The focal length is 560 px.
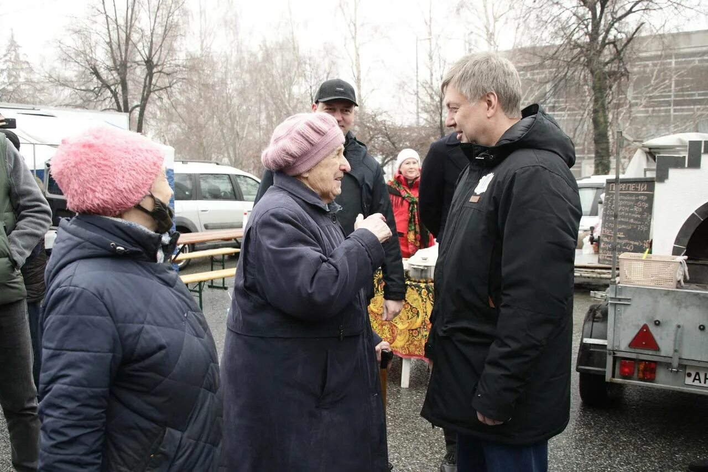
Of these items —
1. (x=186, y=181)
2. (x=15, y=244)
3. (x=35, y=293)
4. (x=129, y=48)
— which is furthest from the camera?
(x=129, y=48)

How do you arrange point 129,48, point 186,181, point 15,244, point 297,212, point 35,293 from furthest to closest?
point 129,48 → point 186,181 → point 35,293 → point 15,244 → point 297,212

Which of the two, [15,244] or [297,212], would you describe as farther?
[15,244]

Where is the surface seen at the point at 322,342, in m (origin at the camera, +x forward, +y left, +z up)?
(2.03, 0.12, -0.39)

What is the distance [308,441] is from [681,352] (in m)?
2.63

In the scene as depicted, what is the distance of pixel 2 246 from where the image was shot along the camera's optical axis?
296cm

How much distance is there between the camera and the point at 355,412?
2059 mm

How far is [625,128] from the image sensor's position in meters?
23.0

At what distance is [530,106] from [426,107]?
64.6 feet

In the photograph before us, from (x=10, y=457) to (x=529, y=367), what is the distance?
10.8 ft

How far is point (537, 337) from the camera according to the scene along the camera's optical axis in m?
1.84

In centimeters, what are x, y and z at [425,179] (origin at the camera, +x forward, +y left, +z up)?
(374, -48, 38)

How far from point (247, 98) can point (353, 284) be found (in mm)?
31872

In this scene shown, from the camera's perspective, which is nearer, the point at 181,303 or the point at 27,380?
the point at 181,303

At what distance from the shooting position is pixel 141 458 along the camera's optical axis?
157 cm

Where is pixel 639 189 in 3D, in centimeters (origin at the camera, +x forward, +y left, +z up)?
(575, -294, 48)

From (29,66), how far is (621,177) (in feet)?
80.5

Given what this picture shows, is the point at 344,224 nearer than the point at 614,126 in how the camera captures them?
Yes

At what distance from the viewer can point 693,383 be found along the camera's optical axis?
138 inches

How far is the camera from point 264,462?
2041mm

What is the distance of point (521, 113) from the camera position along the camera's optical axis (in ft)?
7.39

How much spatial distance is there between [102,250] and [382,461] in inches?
51.1

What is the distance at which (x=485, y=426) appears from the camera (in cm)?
199
